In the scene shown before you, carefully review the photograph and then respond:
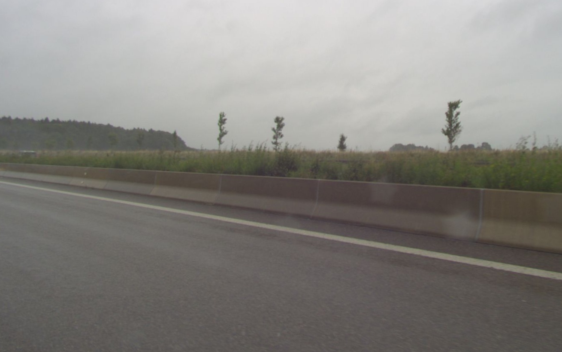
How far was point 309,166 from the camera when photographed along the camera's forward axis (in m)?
10.7

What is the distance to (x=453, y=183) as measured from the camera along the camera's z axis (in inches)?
294

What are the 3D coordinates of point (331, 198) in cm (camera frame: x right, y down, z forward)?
(104, 45, 874)

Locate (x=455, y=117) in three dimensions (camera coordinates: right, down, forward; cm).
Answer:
(1369, -441, 3207)

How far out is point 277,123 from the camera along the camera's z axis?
46.5 meters

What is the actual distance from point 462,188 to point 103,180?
13838mm

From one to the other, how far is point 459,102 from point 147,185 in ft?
85.3

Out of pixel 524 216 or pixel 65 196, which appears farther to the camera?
pixel 65 196

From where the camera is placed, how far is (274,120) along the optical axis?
46.6 meters

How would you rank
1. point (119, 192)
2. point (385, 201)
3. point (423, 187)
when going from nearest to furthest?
1. point (423, 187)
2. point (385, 201)
3. point (119, 192)

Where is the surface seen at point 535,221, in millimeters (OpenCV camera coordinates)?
(3703, 653, 5951)

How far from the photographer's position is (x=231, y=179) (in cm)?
1123

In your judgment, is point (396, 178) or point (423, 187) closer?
point (423, 187)

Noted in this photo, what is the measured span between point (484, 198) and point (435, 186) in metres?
1.17

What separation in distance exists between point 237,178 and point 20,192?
35.5 feet

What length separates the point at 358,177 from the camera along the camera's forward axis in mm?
9125

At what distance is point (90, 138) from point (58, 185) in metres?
68.4

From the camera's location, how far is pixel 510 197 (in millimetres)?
6316

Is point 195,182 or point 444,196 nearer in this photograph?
point 444,196

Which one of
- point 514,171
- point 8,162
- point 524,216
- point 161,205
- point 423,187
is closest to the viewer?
point 524,216

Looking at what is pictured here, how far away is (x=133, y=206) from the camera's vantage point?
12195 mm

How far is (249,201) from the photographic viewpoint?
417 inches

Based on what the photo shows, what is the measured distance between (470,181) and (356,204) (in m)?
2.17
